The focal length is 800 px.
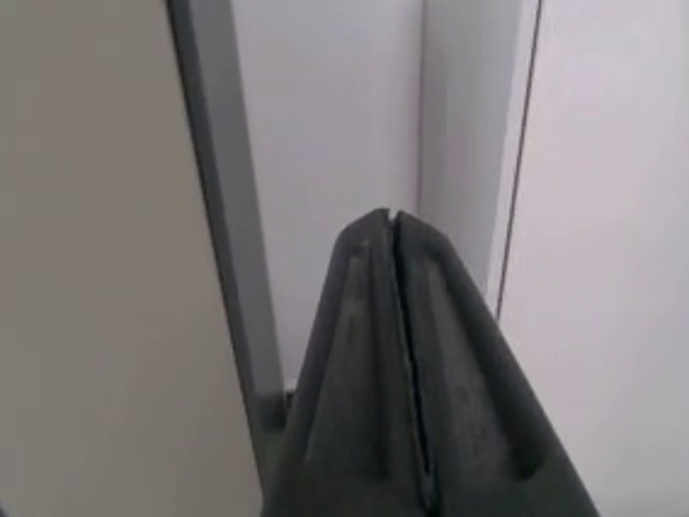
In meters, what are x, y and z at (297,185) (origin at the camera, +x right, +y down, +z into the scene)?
(-0.051, -0.073, 0.824)

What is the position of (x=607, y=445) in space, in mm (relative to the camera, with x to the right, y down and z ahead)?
(233, 167, 718)

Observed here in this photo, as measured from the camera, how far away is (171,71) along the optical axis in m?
0.415

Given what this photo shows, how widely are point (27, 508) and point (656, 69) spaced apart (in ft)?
1.985

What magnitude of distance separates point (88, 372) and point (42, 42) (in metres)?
0.259

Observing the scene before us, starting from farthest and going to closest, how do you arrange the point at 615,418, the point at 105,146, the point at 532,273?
the point at 615,418, the point at 532,273, the point at 105,146

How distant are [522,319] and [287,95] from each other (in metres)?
0.319

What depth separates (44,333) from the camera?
541 millimetres

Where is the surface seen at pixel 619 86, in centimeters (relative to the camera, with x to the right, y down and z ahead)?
(15.2, -9.6, 45.3)

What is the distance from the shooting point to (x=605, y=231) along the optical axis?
0.531 m

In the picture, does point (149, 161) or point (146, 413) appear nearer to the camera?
point (149, 161)

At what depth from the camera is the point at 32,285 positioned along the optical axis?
0.510m

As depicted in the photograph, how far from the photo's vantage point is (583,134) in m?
0.474

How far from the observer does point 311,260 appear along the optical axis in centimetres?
89.3

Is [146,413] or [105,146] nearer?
[105,146]

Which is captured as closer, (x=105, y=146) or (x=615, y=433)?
(x=105, y=146)

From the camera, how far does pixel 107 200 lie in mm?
468

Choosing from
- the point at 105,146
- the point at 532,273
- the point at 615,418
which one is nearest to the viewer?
the point at 105,146

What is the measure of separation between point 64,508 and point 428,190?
43.7 centimetres

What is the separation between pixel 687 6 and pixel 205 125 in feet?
0.858

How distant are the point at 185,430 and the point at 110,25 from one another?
0.344 metres

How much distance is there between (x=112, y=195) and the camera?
1.531ft

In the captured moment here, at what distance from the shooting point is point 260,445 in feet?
2.145
